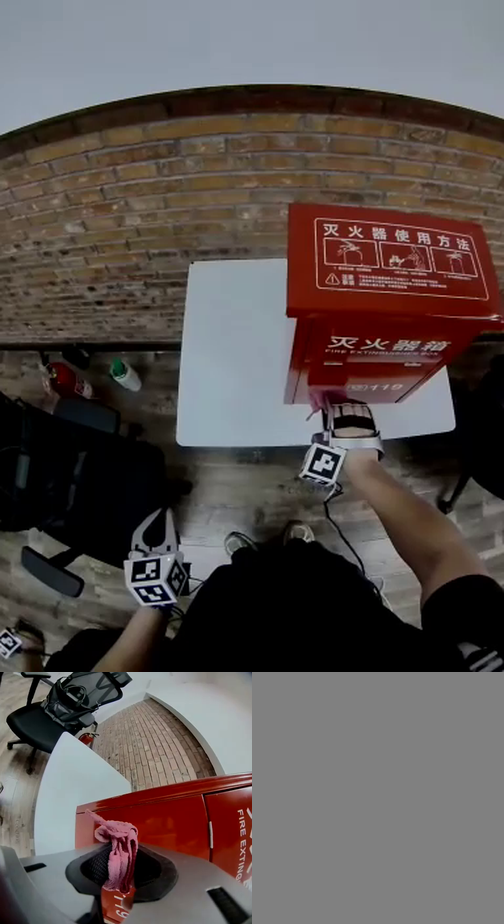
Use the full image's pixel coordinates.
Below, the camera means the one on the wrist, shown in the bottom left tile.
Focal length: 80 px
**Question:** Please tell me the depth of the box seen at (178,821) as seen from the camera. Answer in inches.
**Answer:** 4 in.

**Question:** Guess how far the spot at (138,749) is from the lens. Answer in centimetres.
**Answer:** 80 cm.

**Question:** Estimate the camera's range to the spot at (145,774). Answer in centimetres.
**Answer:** 70 cm.

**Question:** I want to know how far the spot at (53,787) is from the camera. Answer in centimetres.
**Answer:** 18 cm.

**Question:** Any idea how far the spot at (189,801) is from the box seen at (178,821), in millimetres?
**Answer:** 34 mm.

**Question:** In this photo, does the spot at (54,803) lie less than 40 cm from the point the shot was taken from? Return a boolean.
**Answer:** True

